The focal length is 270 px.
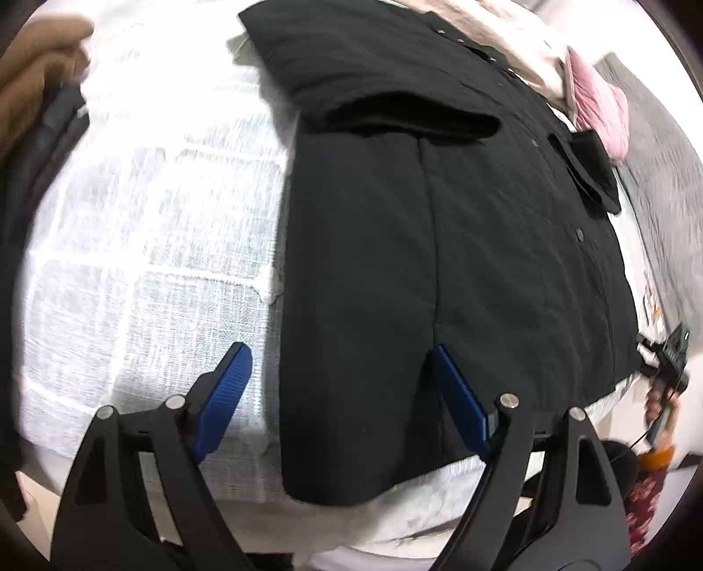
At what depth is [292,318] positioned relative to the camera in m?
0.113

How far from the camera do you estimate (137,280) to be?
102mm

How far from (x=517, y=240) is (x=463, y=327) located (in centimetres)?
9.4

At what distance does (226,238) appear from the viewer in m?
0.121

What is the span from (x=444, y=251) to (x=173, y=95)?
21.9cm

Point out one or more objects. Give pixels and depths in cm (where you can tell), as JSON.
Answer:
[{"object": "pale pink garment", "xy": [517, 49]}, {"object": "bedsheet", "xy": [145, 246], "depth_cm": 10.8}, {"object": "pink pillow", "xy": [597, 104]}, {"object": "black jacket", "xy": [440, 264], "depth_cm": 13.7}]

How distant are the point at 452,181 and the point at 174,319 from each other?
0.598 feet

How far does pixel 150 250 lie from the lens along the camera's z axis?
10.8cm

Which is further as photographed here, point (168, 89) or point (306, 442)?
point (168, 89)

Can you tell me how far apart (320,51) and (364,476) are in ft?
0.824

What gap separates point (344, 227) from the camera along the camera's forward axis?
4.98 inches

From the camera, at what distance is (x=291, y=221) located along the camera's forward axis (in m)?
0.127

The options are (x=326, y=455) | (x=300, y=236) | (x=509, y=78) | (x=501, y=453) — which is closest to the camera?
(x=501, y=453)

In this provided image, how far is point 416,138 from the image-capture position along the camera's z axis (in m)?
0.168

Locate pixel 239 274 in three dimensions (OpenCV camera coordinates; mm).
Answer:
(-48, -4, 119)

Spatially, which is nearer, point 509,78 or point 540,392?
point 540,392

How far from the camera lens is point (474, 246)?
0.152 m

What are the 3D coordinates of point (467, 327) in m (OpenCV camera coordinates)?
(0.068, 0.025, 0.135)
